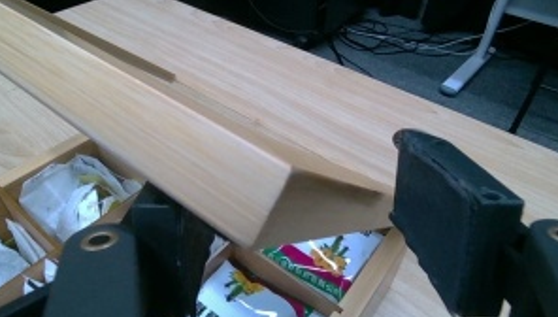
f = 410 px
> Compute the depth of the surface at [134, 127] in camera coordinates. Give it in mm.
68 mm.
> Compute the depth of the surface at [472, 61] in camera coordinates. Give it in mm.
1877 mm.
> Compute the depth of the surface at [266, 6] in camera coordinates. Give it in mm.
1751 mm.
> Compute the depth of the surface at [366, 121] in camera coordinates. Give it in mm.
453 mm.
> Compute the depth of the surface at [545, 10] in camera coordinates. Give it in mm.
1670 mm.
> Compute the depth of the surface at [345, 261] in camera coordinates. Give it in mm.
240 mm.
